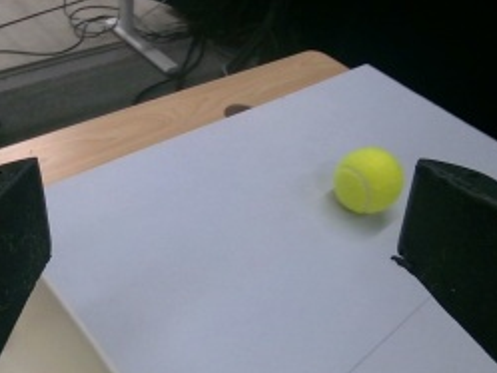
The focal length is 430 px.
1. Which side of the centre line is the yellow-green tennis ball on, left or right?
right
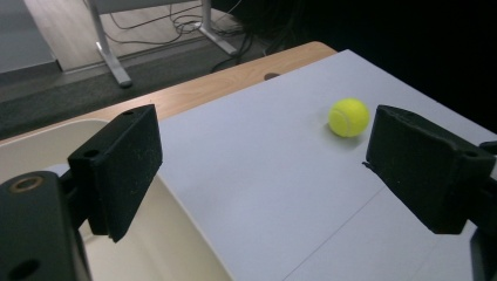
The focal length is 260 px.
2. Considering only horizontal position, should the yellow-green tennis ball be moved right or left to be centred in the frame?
left
